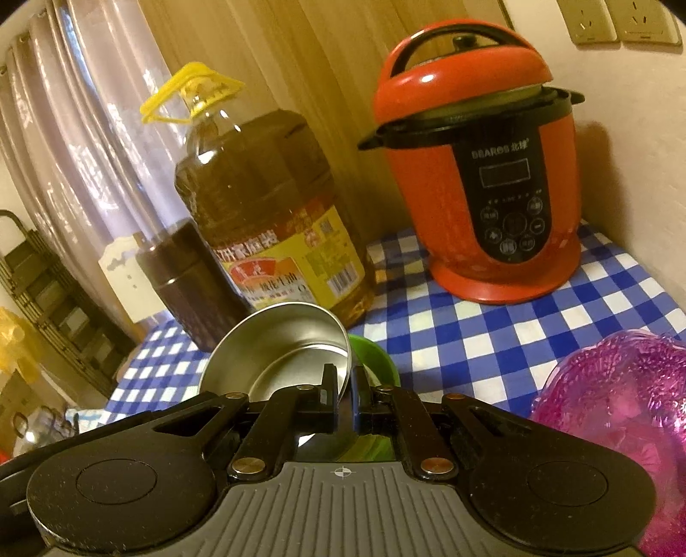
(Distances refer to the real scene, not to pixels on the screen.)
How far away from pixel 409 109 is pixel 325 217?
13.9 cm

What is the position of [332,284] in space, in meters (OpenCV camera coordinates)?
(-0.010, -0.013, 0.352)

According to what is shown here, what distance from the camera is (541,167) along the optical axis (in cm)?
20.9

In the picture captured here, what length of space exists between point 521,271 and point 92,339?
2.390 meters

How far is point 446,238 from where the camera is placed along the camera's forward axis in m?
0.298

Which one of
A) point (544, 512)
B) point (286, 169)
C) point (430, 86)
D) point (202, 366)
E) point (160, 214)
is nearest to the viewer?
point (544, 512)

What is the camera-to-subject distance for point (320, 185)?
32.2 cm

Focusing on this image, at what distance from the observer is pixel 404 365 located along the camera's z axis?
30.9 centimetres

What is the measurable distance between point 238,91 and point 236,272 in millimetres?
204

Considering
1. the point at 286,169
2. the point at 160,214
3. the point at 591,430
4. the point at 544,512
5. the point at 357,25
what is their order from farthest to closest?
the point at 160,214 > the point at 357,25 > the point at 286,169 > the point at 591,430 > the point at 544,512

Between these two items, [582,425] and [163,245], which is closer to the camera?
[582,425]

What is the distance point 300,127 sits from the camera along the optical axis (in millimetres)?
304

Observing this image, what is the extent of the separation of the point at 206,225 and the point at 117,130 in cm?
138.7

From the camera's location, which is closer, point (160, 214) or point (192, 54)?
point (192, 54)

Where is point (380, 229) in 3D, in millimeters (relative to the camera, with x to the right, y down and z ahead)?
(59, -105, 497)

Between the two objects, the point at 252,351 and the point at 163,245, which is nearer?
the point at 252,351

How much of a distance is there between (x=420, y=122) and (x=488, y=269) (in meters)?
0.155

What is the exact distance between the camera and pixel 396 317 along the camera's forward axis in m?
0.369

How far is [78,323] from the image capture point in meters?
1.636

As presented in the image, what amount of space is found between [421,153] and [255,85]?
0.288 metres

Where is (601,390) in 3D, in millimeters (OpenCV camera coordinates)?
(183, 66, 164)

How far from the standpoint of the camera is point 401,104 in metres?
0.247

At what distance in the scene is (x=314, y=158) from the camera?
12.43 inches
